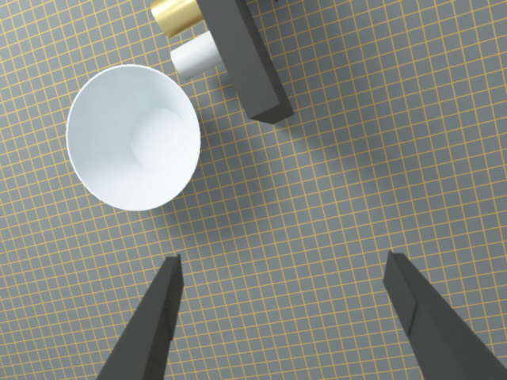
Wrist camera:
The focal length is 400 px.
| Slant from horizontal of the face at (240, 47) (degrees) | 0 |
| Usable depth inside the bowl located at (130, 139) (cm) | 6.6 |
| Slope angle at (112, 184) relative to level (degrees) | 62 |
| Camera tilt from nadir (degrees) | 13 |
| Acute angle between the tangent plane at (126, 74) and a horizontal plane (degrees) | 65 |
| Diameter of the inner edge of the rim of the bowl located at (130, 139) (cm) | 14.3 |
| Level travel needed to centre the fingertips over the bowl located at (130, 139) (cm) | 18.9 |
